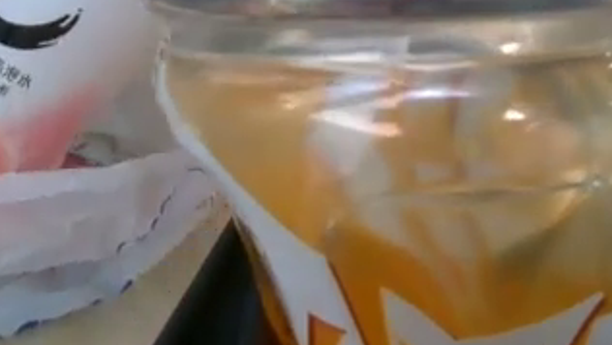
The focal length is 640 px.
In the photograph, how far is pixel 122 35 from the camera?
19.8 cm

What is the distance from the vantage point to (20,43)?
7.26 inches

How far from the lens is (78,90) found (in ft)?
0.671

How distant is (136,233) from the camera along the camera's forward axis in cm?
28.5

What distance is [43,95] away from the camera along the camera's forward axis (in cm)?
20.0

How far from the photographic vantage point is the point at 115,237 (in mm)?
274

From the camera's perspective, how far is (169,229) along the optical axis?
0.310 meters

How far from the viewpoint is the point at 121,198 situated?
10.16 inches
